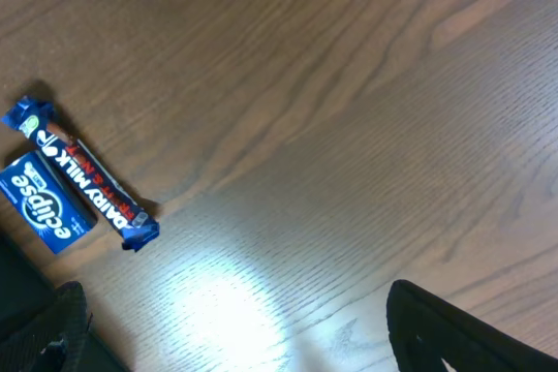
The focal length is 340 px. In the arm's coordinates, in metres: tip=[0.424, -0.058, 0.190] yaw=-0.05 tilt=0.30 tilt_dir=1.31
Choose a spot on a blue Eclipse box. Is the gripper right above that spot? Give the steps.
Blue Eclipse box: at (41, 196)
Going straight down, the gripper lands at: (218, 194)
Error right in the image ≈ -0.139 m
Error up in the image ≈ 0.001 m
Image right, in the arm's axes = (cos(yaw), sin(yaw)) = (cos(-0.05), sin(-0.05)) = (0.999, -0.050)
Image up, in the arm's axes = (-sin(yaw), cos(yaw)) = (0.050, 0.999)
Move = error right * image right + error up * image up = -0.139 * (0.999, -0.050) + 0.001 * (0.050, 0.999) = (-0.139, 0.008) m
Goal = tip + move = (0.424, -0.058) + (-0.139, 0.008) = (0.285, -0.050) m
Distance to move = sqrt((-0.139)^2 + 0.008^2) = 0.139 m
Lined up (within 0.02 m)? 0.139 >= 0.02, so no
